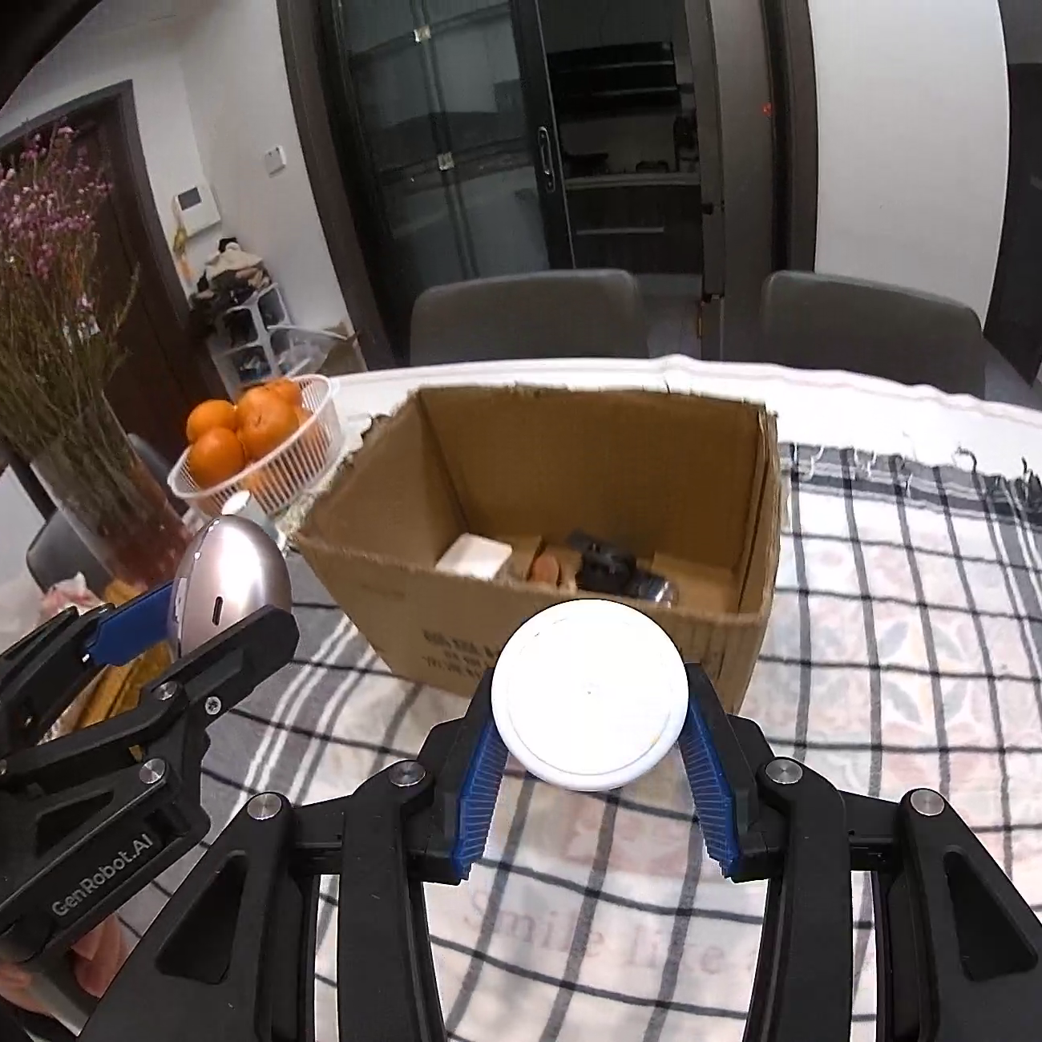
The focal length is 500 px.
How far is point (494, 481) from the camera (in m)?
0.357
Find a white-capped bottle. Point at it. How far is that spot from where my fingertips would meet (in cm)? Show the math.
Where the fingertips would meet: at (595, 688), depth ≈ 12.9 cm
White-capped bottle: at (591, 694), depth ≈ 9.3 cm
Forward = object depth - fingertip depth = 9.3 - 12.9 = -3.6 cm
Right of the fingertips ≈ -0.1 cm
Down from the fingertips ≈ -0.9 cm
Distance = √(forward² + right² + down²) = √((-3.6)² + (-0.1)² + (-0.9)²) = 3.7 cm
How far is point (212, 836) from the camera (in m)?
0.241
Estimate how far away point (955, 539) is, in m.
0.360
